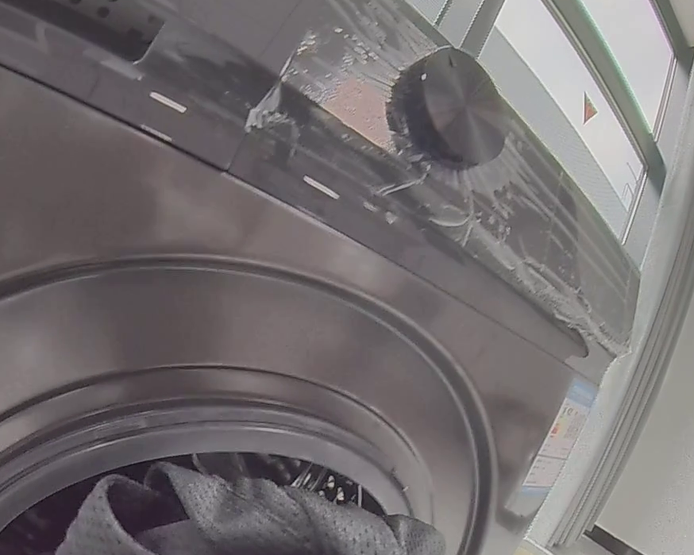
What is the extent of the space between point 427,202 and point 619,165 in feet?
6.583

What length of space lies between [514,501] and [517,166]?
0.269 m

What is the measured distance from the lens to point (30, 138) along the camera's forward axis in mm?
119

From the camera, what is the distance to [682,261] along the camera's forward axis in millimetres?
1712

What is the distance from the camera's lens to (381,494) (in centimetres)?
22.5

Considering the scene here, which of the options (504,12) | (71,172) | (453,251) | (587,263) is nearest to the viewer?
(71,172)

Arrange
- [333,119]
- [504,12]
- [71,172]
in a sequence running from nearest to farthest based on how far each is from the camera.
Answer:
[71,172] → [333,119] → [504,12]

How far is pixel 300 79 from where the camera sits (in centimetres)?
15.1

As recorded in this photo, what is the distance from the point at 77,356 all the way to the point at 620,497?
2.602 metres

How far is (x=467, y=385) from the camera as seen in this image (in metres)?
0.240

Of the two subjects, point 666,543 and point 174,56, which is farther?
point 666,543

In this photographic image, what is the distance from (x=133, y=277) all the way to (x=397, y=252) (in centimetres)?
11.5

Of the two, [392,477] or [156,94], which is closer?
[156,94]

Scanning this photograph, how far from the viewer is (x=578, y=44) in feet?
4.438

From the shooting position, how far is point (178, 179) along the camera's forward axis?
0.146 metres

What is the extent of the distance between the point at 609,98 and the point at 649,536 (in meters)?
2.233

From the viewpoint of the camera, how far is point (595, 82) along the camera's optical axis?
147.2cm

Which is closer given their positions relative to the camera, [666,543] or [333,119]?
[333,119]

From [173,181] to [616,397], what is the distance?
1.936m

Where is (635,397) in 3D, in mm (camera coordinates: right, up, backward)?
(1393, -554, -1660)

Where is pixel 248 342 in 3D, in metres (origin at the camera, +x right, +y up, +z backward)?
(-0.043, -0.028, -0.177)

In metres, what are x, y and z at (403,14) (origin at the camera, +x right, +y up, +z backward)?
(0.025, 0.127, -0.181)

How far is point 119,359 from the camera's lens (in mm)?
153
